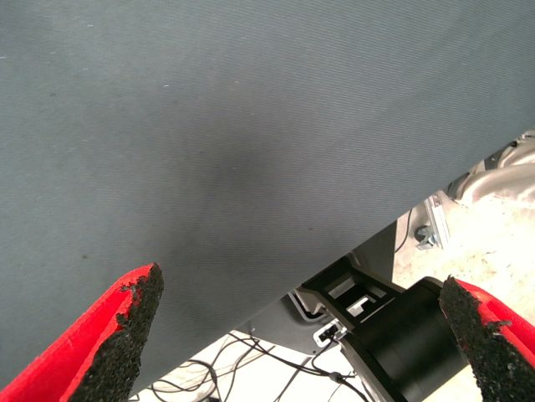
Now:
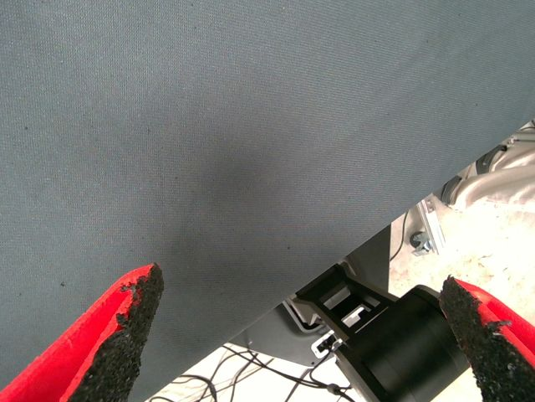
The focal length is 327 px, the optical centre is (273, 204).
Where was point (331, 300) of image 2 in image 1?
[336, 289]
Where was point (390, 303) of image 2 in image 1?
[397, 294]
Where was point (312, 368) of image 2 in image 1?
[313, 356]
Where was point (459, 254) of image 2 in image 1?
[463, 249]
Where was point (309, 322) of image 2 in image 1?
[313, 311]
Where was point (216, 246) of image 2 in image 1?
[239, 224]
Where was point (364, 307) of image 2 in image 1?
[368, 298]
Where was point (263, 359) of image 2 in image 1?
[265, 346]
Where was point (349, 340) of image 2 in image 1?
[354, 329]
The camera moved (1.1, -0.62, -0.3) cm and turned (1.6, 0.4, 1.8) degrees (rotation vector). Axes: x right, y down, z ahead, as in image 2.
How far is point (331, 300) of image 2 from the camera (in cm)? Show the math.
Same point in image 1: (336, 289)
Lens distortion: small
Corrected for the turn = (336, 289) rotated by (-1.6, -0.4, -1.8) degrees = (337, 297)
Disparity in x = 337 - 331 = 6 px, too small to triangulate
Depth by eye ≈ 73.5 cm
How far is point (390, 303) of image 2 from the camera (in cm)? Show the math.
Same point in image 1: (397, 294)
Lens distortion: small
Corrected for the turn = (397, 294) rotated by (-1.6, -0.4, -1.8) degrees = (398, 300)
Disparity in x = 398 - 390 = 8 px, too small to triangulate
Depth by eye ≈ 54.3 cm
